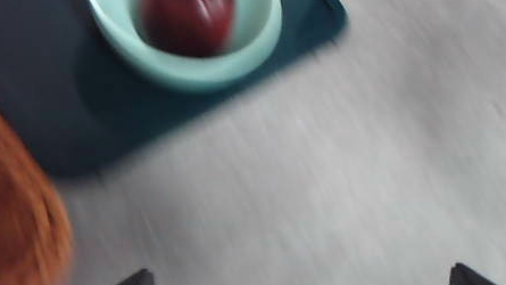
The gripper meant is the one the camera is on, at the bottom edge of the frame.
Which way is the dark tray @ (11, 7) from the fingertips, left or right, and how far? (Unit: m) left 0.188 m
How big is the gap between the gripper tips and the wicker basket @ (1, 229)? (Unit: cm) 20.0 cm
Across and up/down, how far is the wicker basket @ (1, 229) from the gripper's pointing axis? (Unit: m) left 0.150 m, down 0.052 m
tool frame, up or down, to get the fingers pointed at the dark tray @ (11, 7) up
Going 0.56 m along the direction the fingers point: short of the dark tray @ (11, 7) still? no
